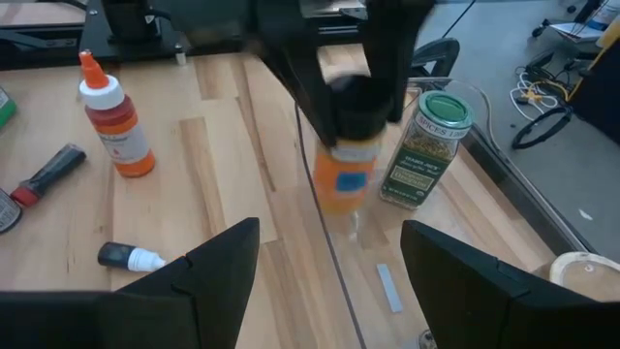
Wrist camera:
> In standard image pixel coordinates, would the check x(the orange-capped bottle at (116, 122)) < x(the small jar at (344, 174)) pass?
yes
> In this photo, which edge of the orange-capped bottle at (116, 122) faces toward the small jar at (344, 174): right or left?
right
